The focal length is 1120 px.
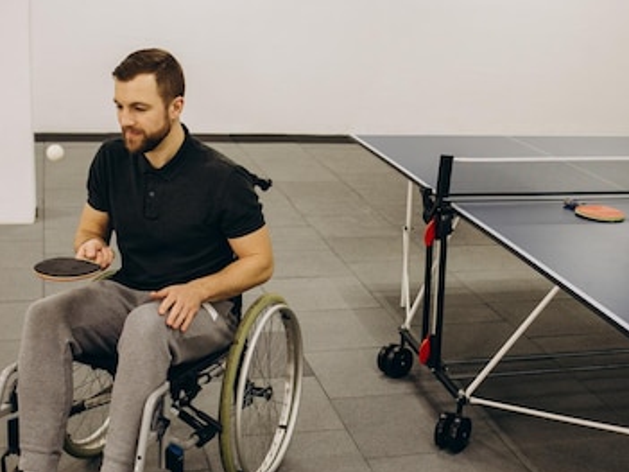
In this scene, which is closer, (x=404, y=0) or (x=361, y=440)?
(x=361, y=440)

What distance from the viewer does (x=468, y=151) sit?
4241 millimetres

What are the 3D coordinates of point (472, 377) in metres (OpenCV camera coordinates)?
(0.54, 0.48, 3.78)

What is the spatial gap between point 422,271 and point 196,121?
343 centimetres

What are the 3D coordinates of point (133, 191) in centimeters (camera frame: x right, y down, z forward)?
(-44, -11, 278)

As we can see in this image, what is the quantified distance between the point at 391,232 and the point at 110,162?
119 inches

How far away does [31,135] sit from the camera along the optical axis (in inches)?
214

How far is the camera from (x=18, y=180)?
18.0ft

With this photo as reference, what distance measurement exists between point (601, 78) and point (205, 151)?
21.1 feet

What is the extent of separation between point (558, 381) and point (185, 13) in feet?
15.8

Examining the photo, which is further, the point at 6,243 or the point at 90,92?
the point at 90,92

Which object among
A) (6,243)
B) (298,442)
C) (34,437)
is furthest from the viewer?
(6,243)

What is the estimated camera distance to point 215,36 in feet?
25.9

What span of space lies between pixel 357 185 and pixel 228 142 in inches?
57.0

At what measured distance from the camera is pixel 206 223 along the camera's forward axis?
108 inches

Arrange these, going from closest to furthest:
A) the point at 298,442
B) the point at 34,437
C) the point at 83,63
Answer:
1. the point at 34,437
2. the point at 298,442
3. the point at 83,63

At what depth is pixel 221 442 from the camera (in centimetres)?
269

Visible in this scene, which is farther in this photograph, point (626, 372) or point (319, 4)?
point (319, 4)

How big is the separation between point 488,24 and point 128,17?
104 inches

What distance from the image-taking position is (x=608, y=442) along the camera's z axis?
332cm

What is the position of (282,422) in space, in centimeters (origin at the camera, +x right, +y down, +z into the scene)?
(-9, 52, 312)

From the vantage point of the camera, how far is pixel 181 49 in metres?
7.83

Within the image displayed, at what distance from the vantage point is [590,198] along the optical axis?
362 centimetres
